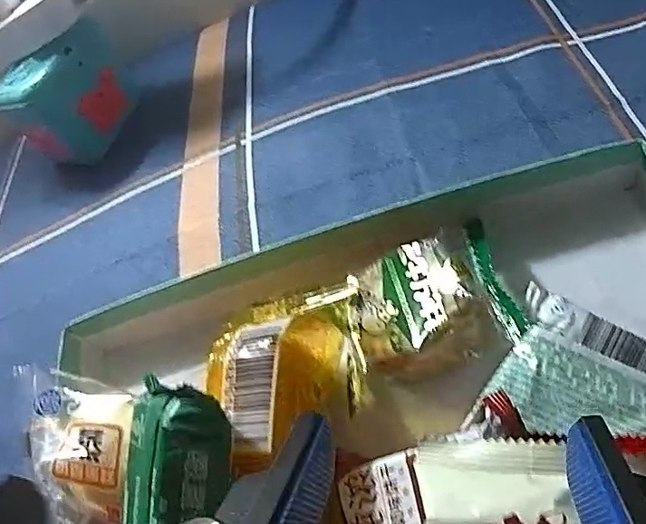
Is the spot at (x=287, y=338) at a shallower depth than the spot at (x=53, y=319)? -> Yes
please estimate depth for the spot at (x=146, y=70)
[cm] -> 42.8 cm
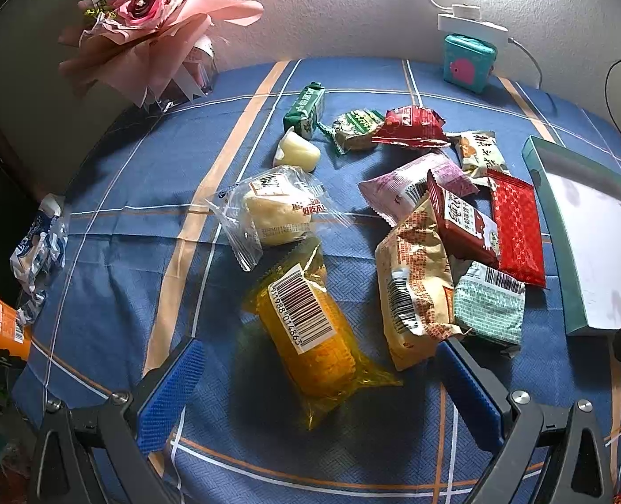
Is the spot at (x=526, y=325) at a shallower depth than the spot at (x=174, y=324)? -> Yes
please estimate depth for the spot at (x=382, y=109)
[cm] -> 30.6 cm
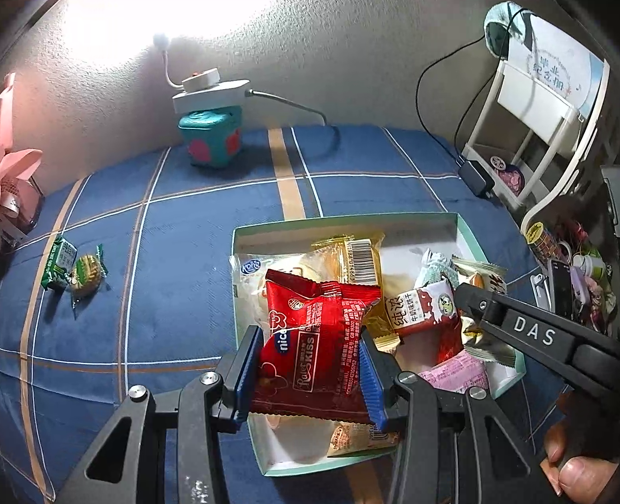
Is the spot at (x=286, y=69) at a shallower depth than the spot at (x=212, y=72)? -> No
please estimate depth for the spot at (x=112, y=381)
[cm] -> 16.4 cm
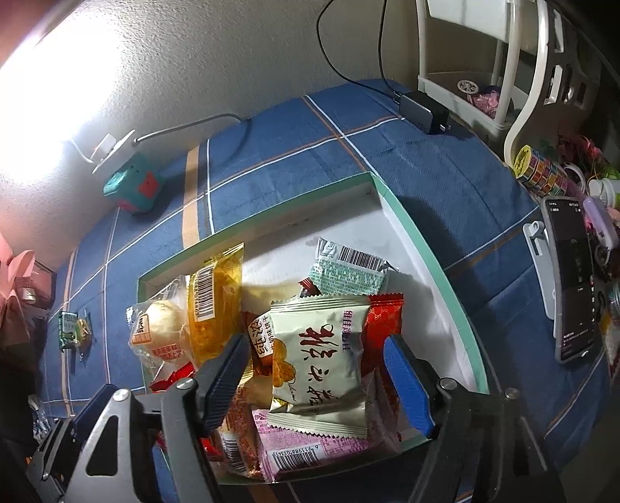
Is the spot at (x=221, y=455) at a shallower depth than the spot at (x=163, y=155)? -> Yes
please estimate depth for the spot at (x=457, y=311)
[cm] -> 15.6 cm
